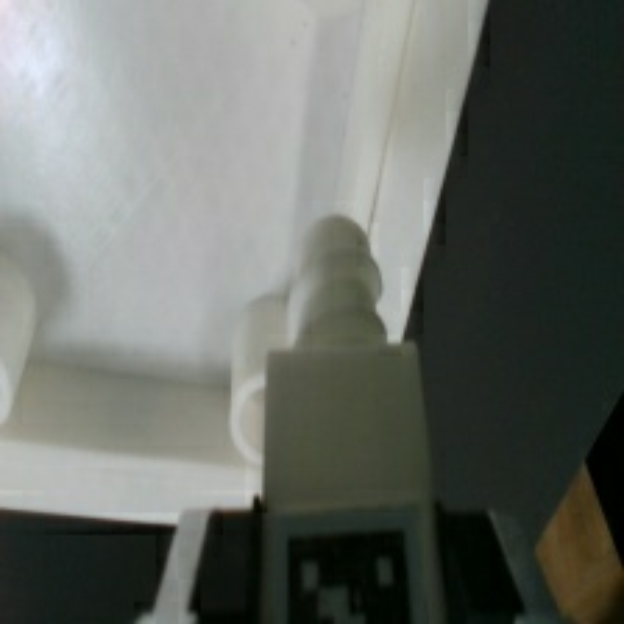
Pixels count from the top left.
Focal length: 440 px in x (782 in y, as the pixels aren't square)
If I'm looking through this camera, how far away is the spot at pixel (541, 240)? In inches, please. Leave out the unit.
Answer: 8
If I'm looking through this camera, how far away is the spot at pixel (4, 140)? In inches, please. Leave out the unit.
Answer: 6
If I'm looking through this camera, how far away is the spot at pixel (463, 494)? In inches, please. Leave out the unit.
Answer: 11
